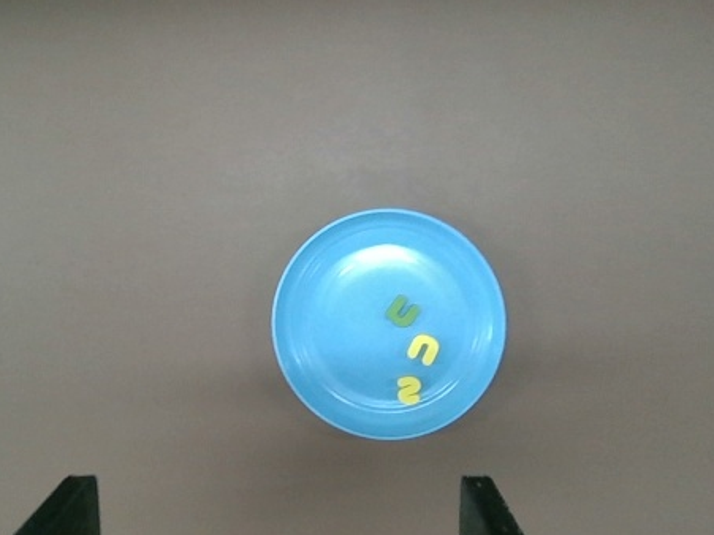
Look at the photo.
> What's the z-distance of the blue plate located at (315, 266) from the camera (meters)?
0.541 meters
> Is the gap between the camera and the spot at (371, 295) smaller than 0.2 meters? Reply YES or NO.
NO
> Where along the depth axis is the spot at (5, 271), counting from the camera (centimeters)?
55.8 centimeters
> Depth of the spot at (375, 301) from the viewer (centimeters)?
54.5 centimeters
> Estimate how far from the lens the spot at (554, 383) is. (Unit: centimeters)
54.9 centimeters
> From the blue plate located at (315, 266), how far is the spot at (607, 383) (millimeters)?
274 millimeters
